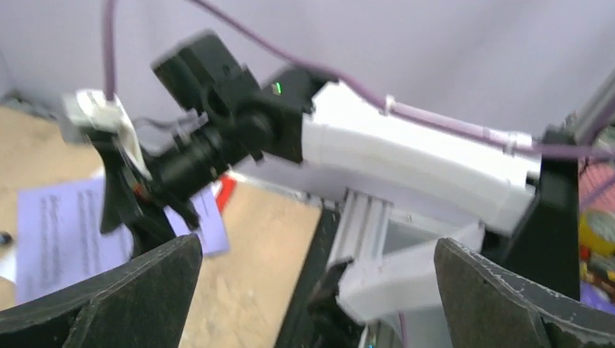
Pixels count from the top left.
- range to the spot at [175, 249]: 13 centimetres
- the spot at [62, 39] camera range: 75 centimetres
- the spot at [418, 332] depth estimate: 61 centimetres
